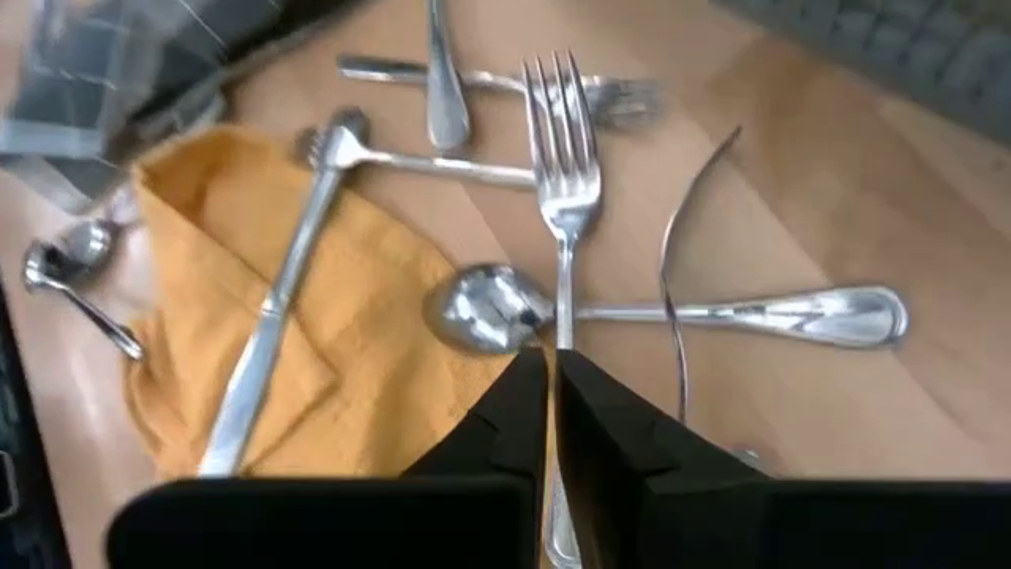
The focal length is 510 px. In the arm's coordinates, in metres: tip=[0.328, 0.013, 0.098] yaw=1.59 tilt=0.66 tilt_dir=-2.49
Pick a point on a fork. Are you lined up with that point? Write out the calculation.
Fork: pixel (564, 188)
Going straight down, the gripper lands at: (640, 365)
Gap right in the image: about -0.027 m
Gap up in the image: about 0.073 m
Image right, in the arm's axes = (cos(yaw), sin(yaw)) = (cos(1.59), sin(1.59)) = (-0.019, 1.000)
Image up, in the arm's axes = (-sin(yaw), cos(yaw)) = (-1.000, -0.019)
Move = gap right * image right + gap up * image up = -0.027 * (-0.019, 1.000) + 0.073 * (-1.000, -0.019) = (-0.072, -0.028) m
Goal = tip + move = (0.328, 0.013) + (-0.072, -0.028) = (0.256, -0.015) m
Length of the move = sqrt((-0.072)^2 + (-0.028)^2) = 0.077 m
Lined up (within 0.02 m)? 0.077 >= 0.02, so no
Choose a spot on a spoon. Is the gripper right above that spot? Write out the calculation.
Spoon: pixel (656, 313)
Going straight down, the gripper lands at: (640, 365)
Gap right in the image: about 0.007 m
Gap up in the image: about 0.020 m
Image right, in the arm's axes = (cos(yaw), sin(yaw)) = (cos(1.59), sin(1.59)) = (-0.019, 1.000)
Image up, in the arm's axes = (-sin(yaw), cos(yaw)) = (-1.000, -0.019)
Move = gap right * image right + gap up * image up = 0.007 * (-0.019, 1.000) + 0.020 * (-1.000, -0.019) = (-0.020, 0.007) m
Goal = tip + move = (0.328, 0.013) + (-0.020, 0.007) = (0.308, 0.020) m
Length of the move = sqrt((-0.020)^2 + 0.007^2) = 0.021 m
Lined up (within 0.02 m)? 0.021 >= 0.02, so no
